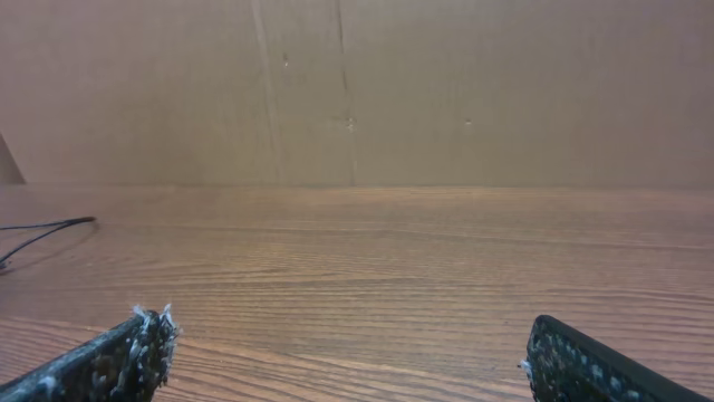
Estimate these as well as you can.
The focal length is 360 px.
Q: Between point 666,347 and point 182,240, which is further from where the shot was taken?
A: point 182,240
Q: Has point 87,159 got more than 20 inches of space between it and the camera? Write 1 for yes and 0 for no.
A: 1
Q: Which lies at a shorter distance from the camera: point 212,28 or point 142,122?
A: point 212,28
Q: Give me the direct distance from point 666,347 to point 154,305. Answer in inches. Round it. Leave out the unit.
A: 20
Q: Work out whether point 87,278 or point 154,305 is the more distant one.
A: point 87,278
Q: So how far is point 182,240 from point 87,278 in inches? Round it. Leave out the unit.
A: 5
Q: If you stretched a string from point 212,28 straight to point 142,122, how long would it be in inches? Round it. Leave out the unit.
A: 10
